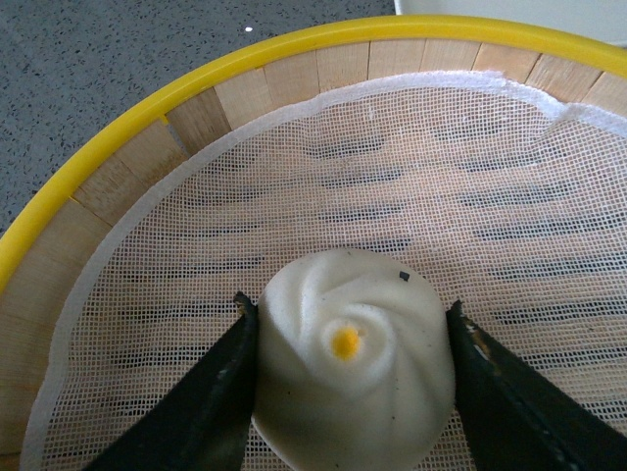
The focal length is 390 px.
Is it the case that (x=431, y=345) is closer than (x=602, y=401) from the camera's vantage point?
Yes

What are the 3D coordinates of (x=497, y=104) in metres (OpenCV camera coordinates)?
(0.061, -0.045, 0.128)

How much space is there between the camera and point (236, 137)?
0.439 ft

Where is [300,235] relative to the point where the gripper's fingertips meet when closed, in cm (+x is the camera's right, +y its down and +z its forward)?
(-1.3, -2.3, 2.9)

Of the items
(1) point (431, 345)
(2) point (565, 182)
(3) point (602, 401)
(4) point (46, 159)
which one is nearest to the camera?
(1) point (431, 345)

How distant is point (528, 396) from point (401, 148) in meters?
0.094

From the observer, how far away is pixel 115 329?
115mm

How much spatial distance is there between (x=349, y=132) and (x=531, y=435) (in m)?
0.106

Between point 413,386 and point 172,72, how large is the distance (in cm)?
20.3

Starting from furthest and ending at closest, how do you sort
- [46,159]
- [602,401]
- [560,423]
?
[46,159]
[602,401]
[560,423]

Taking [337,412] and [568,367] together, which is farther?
[568,367]

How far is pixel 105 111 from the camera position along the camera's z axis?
0.665 ft

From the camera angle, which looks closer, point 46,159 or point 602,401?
point 602,401

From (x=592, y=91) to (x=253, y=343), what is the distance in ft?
0.395

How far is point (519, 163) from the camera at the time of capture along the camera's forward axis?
0.131m

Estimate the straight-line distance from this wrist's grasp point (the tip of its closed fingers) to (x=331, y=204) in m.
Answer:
0.048

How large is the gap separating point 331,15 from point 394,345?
202mm

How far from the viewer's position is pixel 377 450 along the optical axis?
74 millimetres

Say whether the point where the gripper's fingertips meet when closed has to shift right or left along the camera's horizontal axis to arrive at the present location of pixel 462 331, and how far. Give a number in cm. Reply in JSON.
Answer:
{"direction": "right", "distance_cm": 2.4}

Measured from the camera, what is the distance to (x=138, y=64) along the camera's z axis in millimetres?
215

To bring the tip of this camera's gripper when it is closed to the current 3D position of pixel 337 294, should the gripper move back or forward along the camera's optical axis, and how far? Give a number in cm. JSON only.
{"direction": "back", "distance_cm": 1.8}

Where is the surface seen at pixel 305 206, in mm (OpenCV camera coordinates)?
(-3, -12, 135)

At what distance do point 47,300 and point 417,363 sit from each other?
98 mm

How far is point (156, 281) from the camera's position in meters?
0.124

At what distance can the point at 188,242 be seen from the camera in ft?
0.425

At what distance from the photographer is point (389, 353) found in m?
0.077

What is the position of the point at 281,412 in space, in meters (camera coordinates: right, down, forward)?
(-0.006, 0.035, 0.080)
